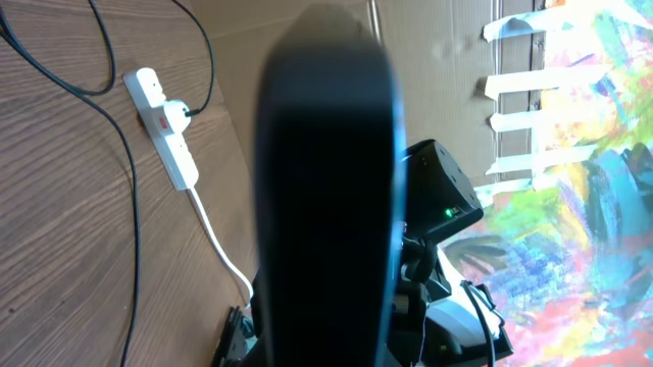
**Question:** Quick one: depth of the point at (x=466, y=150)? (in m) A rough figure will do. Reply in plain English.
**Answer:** The z-distance from the camera to the point at (x=466, y=150) is 0.99 m.

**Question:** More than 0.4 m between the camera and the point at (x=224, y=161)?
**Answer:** Yes.

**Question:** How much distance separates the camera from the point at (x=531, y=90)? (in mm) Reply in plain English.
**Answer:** In camera coordinates, the point at (x=531, y=90) has a depth of 902 mm.

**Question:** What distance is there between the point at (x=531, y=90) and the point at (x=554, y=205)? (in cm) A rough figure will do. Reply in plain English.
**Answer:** The distance separating the point at (x=531, y=90) and the point at (x=554, y=205) is roughly 41 cm.

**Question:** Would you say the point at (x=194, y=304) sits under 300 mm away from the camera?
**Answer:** No.

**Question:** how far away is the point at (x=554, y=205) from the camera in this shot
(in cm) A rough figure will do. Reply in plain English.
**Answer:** Along the camera's viewing axis, the point at (x=554, y=205) is 107 cm out.

